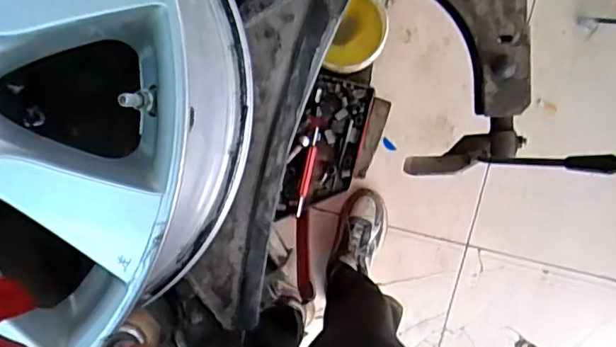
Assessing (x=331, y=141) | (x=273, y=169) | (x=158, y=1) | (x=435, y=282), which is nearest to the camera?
(x=158, y=1)

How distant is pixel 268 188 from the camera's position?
1.810 ft

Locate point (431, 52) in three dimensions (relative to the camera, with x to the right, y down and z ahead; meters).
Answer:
(0.266, -0.260, 1.202)

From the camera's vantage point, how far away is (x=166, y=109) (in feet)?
1.030

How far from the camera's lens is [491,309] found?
1.307 metres

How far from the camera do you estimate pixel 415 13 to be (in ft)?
3.950

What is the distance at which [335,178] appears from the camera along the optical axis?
802 mm

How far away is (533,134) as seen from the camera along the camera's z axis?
3.934 ft

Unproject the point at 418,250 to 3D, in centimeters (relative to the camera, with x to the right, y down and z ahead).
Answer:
(25.3, 17.6, 128.0)

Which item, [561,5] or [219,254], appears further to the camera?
[561,5]

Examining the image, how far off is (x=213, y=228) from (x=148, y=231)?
20.3 cm

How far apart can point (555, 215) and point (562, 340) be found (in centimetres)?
30.1

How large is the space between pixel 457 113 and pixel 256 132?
77.0 cm

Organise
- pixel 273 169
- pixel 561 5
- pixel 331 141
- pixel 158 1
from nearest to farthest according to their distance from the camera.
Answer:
pixel 158 1
pixel 273 169
pixel 331 141
pixel 561 5

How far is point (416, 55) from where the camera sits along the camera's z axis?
122.1 centimetres

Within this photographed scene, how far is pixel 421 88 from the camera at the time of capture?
122.3cm

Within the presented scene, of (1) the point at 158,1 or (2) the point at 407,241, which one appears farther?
(2) the point at 407,241

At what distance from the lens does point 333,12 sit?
528 millimetres

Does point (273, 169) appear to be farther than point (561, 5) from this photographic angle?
No

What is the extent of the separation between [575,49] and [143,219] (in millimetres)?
1115

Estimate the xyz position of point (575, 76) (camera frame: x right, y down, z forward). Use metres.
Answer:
(0.565, -0.204, 1.176)

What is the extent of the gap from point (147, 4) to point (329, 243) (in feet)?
3.329

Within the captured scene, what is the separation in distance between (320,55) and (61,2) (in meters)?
0.270
